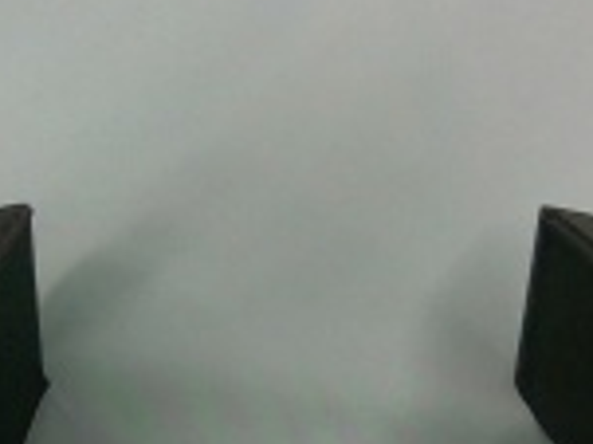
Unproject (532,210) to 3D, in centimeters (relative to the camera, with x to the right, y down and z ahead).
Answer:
(3.3, -0.1, 12.3)

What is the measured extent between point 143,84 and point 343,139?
31 mm

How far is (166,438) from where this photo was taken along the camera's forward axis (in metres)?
0.10

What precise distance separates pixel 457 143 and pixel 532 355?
38 millimetres

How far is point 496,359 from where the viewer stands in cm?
11.1

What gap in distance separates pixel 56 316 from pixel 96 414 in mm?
15

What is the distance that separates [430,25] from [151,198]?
0.05 metres

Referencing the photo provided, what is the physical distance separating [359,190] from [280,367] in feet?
0.10

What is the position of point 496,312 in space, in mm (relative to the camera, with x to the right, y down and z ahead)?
(26, 12, 115)

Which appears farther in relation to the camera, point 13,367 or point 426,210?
point 426,210

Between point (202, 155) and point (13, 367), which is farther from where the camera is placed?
point (202, 155)

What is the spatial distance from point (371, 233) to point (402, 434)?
0.03 metres

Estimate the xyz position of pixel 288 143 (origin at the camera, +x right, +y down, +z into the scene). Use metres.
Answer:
(-0.001, -0.011, 0.126)

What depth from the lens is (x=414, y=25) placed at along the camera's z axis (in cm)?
14.0

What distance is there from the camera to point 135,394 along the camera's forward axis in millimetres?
104

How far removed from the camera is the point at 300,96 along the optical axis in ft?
0.43

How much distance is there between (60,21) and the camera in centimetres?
13.4

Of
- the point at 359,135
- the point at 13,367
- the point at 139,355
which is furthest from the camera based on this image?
the point at 359,135

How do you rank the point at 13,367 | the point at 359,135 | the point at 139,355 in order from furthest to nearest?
the point at 359,135, the point at 139,355, the point at 13,367

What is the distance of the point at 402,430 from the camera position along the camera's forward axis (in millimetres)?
105

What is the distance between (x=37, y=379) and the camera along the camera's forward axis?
0.10 m

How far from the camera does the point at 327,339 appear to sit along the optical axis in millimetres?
110
